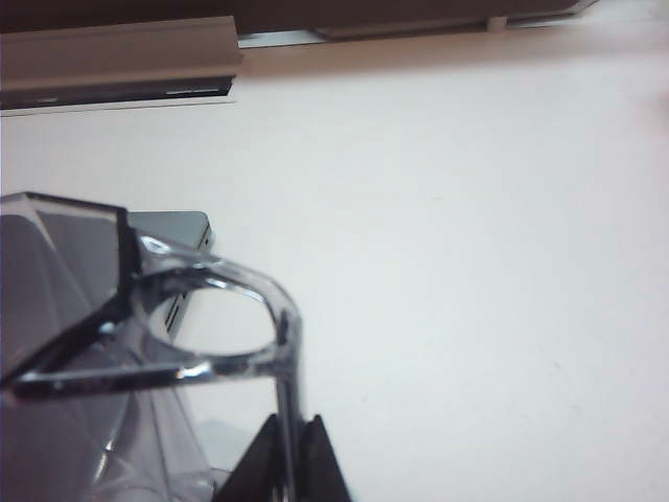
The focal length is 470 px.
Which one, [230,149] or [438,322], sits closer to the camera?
[438,322]

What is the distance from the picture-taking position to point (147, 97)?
1.753 feet

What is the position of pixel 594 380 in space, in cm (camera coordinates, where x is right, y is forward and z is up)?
(12.8, 24.2, -6.6)

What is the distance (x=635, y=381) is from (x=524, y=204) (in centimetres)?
14.8

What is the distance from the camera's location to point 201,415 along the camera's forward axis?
24.4 centimetres

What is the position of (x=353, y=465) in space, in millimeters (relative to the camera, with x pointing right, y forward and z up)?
(6, 220, -100)

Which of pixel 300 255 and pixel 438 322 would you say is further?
pixel 300 255

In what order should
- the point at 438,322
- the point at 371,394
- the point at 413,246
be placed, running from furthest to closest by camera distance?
the point at 413,246 → the point at 438,322 → the point at 371,394

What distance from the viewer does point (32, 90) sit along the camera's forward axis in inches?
22.81

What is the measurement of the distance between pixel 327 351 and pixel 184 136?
0.296m

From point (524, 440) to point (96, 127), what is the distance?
0.481 meters

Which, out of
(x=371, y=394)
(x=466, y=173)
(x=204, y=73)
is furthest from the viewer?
(x=204, y=73)

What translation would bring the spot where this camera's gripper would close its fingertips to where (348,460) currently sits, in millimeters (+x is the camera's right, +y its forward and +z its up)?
(13, 126, -61)

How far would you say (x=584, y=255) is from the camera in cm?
30.6

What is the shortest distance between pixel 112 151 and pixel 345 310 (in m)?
0.302

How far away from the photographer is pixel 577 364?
24.9 cm

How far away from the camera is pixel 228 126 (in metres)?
0.471

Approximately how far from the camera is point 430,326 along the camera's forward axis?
0.274 metres

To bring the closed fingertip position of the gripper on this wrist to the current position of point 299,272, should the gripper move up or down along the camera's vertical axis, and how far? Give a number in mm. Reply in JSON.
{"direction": "up", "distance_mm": 22}

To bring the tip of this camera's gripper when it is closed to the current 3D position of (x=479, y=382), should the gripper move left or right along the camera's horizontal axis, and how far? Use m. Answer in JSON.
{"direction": "right", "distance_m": 0.080}

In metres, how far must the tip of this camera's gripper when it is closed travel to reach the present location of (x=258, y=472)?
0.016

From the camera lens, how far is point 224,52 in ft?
1.890

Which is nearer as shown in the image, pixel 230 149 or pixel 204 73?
pixel 230 149

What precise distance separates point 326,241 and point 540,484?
0.193m

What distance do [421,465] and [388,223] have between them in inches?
6.82

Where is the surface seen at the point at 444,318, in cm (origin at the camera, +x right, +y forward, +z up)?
(6.1, 27.8, -4.0)

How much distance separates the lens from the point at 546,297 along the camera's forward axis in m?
0.283
